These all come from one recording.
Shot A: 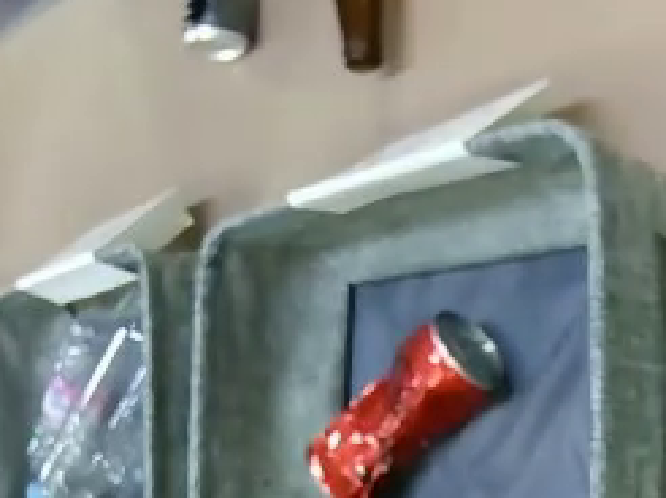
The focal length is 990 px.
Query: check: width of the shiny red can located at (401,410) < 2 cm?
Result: No.
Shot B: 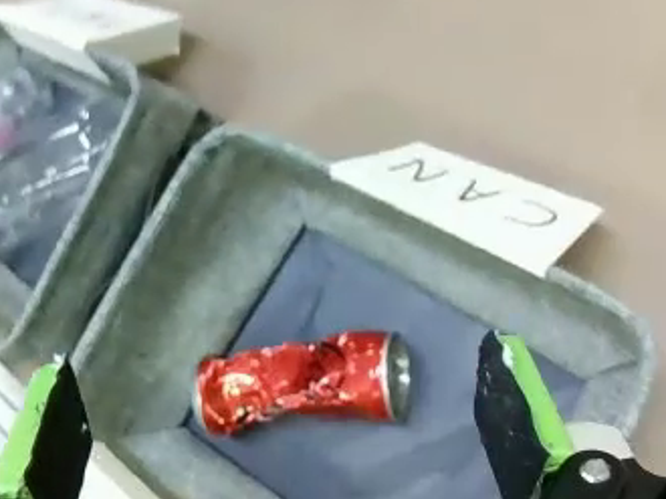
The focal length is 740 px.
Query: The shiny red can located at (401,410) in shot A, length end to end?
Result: 13.2 cm.
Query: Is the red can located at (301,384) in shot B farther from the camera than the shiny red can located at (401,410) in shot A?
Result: No.
